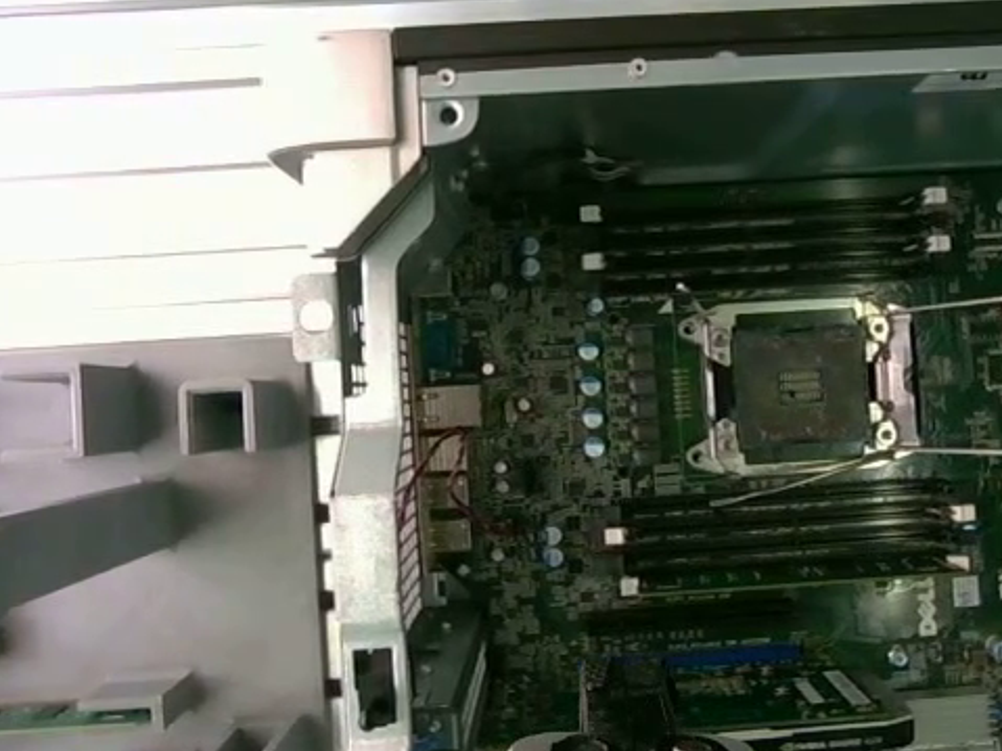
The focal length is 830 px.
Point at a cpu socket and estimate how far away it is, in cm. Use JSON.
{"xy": [808, 392], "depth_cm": 36.0}
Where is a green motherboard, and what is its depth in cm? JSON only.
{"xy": [885, 563], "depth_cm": 34.9}
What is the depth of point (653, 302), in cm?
36.1
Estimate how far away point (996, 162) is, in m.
0.359
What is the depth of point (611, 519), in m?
0.356
